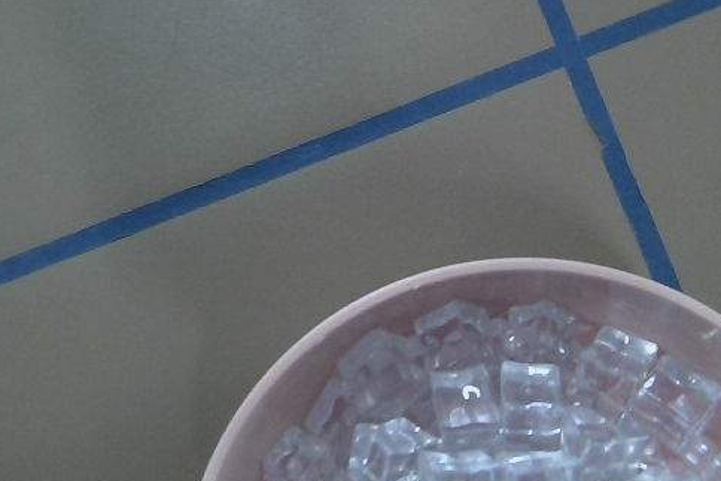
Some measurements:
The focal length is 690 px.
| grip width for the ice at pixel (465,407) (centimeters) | 2.0 |
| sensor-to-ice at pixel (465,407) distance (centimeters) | 24.0 |
